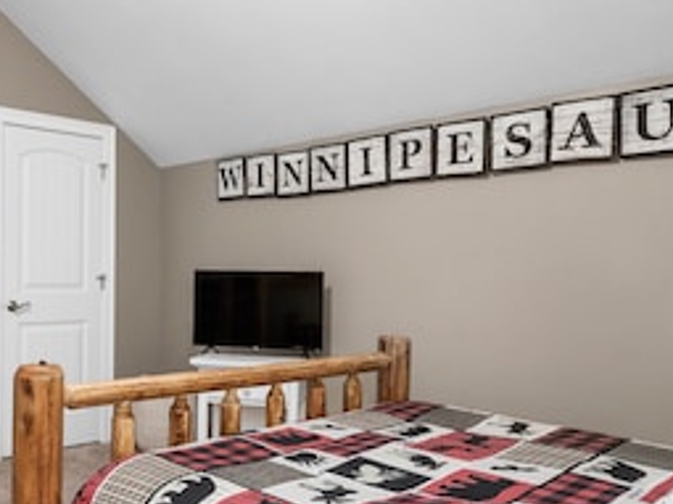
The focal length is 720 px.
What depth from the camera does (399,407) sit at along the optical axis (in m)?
2.57

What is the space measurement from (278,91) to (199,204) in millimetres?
1117

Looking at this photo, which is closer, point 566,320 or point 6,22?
point 566,320

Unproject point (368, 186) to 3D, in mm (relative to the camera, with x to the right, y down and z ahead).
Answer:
(126, -333, 3713)

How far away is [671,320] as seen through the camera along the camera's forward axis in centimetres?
291

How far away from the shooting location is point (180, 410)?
2.00m

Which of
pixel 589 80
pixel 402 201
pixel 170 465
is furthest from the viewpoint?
pixel 402 201

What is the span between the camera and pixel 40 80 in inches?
159

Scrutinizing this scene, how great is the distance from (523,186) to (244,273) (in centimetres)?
155

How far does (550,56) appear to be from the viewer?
3.03 meters

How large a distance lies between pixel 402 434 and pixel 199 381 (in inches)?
25.0

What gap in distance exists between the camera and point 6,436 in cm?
389

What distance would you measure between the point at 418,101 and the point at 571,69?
667 millimetres

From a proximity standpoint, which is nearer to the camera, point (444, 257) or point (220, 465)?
point (220, 465)

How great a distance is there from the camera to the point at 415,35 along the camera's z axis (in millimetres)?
3143

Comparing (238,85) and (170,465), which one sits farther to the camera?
(238,85)

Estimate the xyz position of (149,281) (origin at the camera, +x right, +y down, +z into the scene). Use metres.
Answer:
(-1.27, 0.19, 4.66)

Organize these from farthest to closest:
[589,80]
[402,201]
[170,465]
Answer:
1. [402,201]
2. [589,80]
3. [170,465]

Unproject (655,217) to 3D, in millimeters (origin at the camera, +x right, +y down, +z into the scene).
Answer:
(1140, -128, 2947)

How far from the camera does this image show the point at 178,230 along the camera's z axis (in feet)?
15.2

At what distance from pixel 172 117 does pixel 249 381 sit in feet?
8.14

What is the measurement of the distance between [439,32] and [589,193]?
2.89 ft

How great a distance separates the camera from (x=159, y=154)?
460cm
